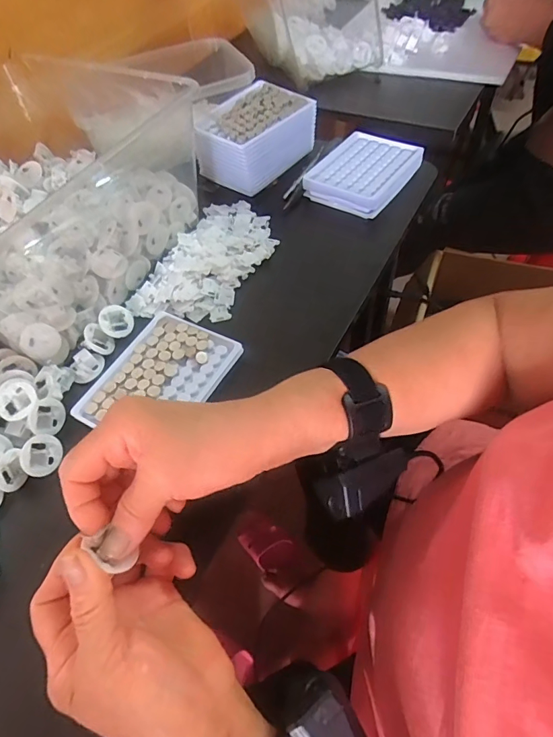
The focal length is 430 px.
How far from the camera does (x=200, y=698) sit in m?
0.23

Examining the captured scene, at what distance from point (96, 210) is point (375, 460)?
1.171ft

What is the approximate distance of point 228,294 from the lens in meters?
0.45

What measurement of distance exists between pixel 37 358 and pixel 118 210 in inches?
6.51

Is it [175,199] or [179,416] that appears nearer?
[179,416]

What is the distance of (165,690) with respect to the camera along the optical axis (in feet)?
0.72

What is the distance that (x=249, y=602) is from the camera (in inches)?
36.09

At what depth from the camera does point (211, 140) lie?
1.700 feet

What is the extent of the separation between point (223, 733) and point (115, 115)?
1.859ft

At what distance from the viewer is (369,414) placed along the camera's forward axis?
0.943 ft

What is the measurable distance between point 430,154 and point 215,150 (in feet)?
3.79

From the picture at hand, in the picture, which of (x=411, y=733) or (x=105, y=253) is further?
(x=105, y=253)

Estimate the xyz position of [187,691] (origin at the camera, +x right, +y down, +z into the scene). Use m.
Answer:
(-0.046, 0.168, 0.226)

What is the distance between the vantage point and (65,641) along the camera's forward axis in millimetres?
240

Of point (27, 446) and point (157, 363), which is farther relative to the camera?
point (157, 363)

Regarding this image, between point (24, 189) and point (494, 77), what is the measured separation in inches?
29.05

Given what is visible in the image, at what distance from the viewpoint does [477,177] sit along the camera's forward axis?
37.12 inches

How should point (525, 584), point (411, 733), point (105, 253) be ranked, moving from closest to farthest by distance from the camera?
point (525, 584) < point (411, 733) < point (105, 253)

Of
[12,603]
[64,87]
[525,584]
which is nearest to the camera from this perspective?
[525,584]

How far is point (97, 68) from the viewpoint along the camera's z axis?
0.45 metres

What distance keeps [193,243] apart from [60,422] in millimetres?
232

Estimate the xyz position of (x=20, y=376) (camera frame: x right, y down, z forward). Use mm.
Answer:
(-229, 8, 390)

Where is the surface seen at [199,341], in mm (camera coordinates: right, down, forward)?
(-72, -25, 405)
